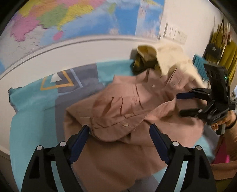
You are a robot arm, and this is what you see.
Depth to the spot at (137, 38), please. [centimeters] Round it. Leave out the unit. 31
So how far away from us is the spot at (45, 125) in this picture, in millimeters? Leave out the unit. 197
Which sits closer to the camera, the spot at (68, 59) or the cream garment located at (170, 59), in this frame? spot at (68, 59)
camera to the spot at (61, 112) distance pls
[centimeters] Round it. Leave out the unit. 23
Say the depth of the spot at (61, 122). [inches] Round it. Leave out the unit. 8
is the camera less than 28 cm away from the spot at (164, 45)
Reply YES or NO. NO
